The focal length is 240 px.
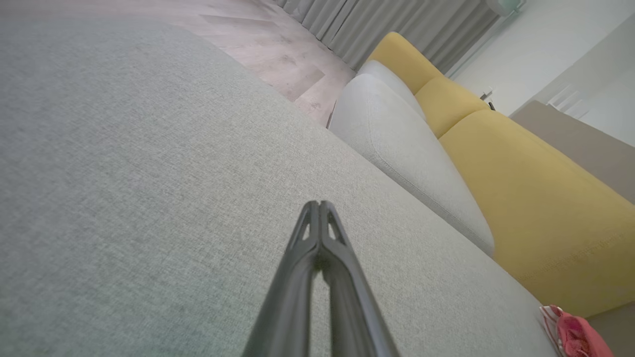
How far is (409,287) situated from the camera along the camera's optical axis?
0.230 metres

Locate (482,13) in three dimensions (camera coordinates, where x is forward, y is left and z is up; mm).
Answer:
(2782, -1985, 2104)

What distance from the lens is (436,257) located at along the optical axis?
302mm

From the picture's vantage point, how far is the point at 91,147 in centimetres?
14.2

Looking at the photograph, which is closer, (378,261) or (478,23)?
(378,261)

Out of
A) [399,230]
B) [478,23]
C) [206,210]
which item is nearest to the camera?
[206,210]

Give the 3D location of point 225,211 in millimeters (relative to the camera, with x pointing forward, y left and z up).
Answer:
(168, 63, -16)

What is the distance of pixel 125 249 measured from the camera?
0.394 feet

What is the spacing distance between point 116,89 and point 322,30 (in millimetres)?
3636

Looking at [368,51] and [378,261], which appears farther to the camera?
[368,51]

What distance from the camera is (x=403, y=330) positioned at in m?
0.193

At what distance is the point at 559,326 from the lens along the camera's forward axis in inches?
14.51

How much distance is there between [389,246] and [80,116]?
276mm

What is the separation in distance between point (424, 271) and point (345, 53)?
11.821 feet

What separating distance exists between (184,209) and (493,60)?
3.056 meters

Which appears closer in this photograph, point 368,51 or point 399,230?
point 399,230

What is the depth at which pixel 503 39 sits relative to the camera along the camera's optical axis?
93.40 inches

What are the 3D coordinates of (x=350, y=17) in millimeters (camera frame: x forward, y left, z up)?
(3052, -432, 2198)

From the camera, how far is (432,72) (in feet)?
8.079

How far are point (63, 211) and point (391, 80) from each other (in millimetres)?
2115

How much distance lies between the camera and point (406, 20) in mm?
2963

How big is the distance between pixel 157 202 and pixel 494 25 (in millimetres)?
3959

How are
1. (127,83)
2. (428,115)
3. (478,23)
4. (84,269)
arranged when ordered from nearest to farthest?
(84,269), (127,83), (428,115), (478,23)
